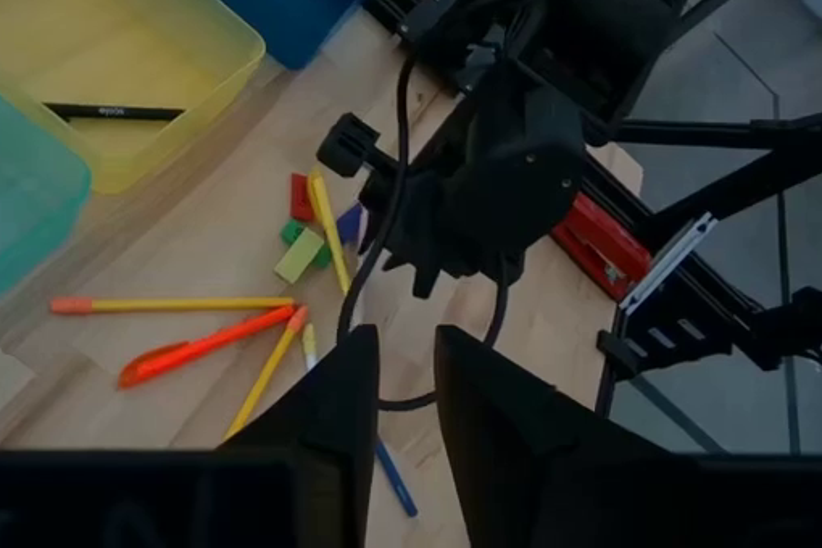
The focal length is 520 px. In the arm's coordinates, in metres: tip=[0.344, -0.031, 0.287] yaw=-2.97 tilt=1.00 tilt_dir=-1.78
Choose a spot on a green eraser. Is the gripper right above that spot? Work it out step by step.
Green eraser: pixel (303, 250)
Where the gripper would land: (152, 505)
Gap right in the image ≈ 0.081 m
Gap up in the image ≈ 0.203 m
Image right, in the arm's axes = (cos(yaw), sin(yaw)) = (cos(-2.97), sin(-2.97)) = (-0.985, -0.171)
Image up, in the arm's axes = (-sin(yaw), cos(yaw)) = (0.171, -0.985)
Move = gap right * image right + gap up * image up = 0.081 * (-0.985, -0.171) + 0.203 * (0.171, -0.985) = (-0.045, -0.214) m
New position = tip + move = (0.344, -0.031) + (-0.045, -0.214) = (0.299, -0.245) m
Distance to move = sqrt((-0.045)^2 + (-0.214)^2) = 0.219 m
Lined up (within 0.02 m)? 0.219 >= 0.02, so no
